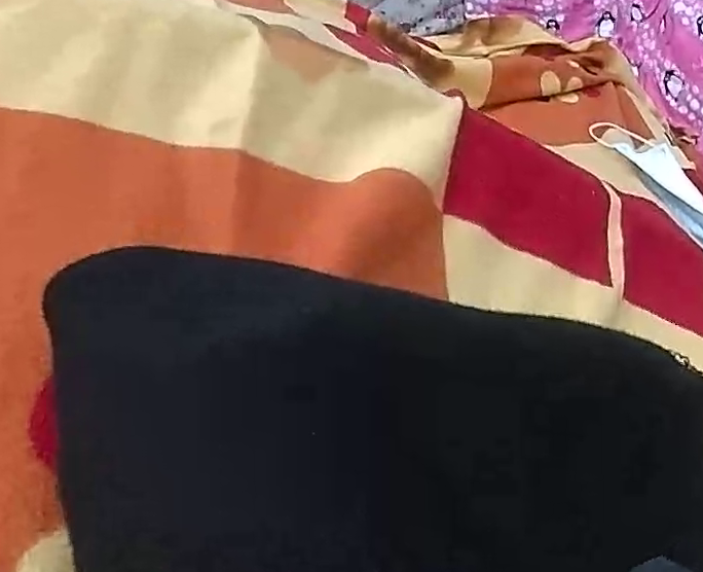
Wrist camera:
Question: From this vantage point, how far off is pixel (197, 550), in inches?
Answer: 4.2 inches.

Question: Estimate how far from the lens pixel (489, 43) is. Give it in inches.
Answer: 29.2 inches.

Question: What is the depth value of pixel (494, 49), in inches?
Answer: 29.1 inches.

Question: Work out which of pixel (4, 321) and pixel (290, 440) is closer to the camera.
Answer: Pixel (290, 440).

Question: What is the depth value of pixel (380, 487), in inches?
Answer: 5.0 inches.

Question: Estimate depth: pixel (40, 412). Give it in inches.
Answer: 5.5 inches.

